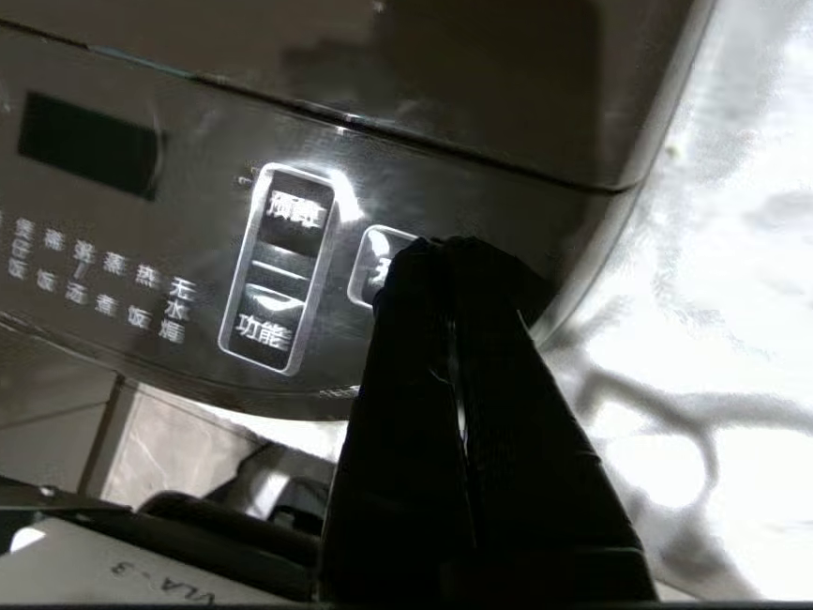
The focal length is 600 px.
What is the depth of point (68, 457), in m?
1.123
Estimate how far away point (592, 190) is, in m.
0.141
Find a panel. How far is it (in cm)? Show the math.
Location: (76, 146)
Endpoints: (118, 369), (201, 82)
Size in pixels = √((201 − 118)² + (369 − 82)²) = 299 px
Physical size ≈ 8.4 cm
Depth = focal length × physical size / size in pixels = 600 × 8.4 / 299 = 16.9 cm
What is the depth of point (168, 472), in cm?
125.4
